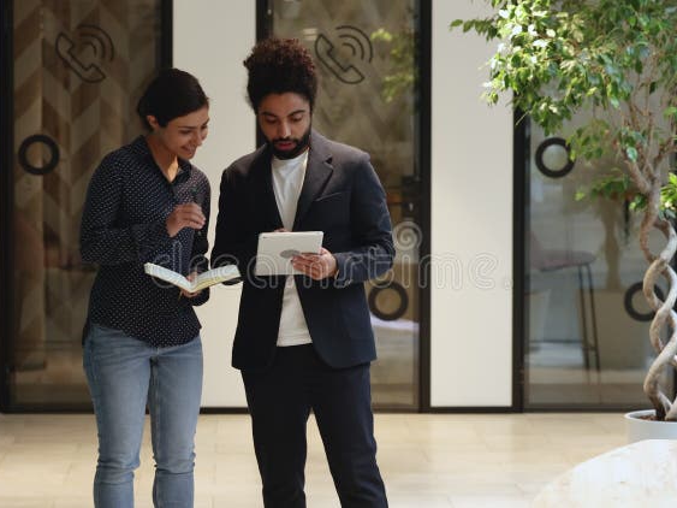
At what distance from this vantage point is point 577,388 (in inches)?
569

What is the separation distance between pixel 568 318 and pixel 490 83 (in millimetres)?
4247

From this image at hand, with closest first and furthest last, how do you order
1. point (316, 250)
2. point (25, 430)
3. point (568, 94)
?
point (316, 250) → point (568, 94) → point (25, 430)

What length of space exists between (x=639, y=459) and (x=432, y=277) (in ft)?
27.0

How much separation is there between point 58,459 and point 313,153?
18.6 feet

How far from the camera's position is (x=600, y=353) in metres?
14.5

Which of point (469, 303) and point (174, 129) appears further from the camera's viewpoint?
point (469, 303)

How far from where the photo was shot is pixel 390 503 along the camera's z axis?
31.9 ft

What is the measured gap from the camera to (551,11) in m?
10.3

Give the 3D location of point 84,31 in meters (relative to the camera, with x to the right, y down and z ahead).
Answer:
(-1.47, -1.28, 13.90)

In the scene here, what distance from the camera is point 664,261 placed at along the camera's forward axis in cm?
1088

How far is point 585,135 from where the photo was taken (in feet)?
38.5

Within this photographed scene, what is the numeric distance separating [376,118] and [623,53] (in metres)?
4.37

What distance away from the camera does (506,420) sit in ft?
45.4

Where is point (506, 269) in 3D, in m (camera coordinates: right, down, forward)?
(1.00, 0.09, 14.23)

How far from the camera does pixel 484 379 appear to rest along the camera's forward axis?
14.3 metres

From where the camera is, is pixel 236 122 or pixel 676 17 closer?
pixel 676 17

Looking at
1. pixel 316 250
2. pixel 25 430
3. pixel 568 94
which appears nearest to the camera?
pixel 316 250

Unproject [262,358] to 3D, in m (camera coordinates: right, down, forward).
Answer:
(-0.19, 0.26, 6.00)

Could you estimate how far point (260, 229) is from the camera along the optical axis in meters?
6.16

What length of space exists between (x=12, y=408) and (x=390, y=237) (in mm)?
8114

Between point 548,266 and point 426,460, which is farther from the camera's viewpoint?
point 548,266

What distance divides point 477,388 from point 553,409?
1.60 feet
